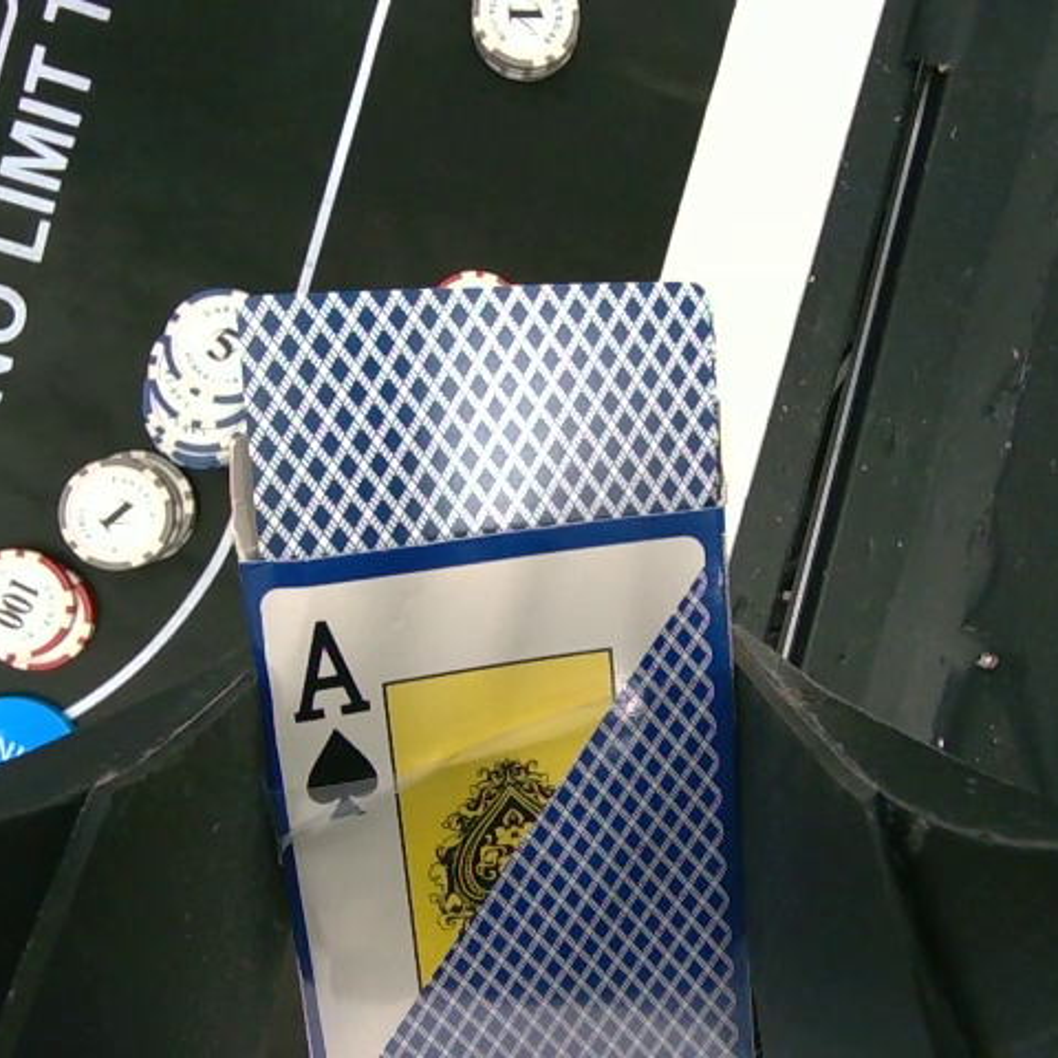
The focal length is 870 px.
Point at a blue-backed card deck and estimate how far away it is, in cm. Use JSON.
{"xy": [483, 585], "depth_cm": 11.4}
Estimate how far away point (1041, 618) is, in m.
0.362
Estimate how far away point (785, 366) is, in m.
0.348
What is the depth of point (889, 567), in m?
0.355
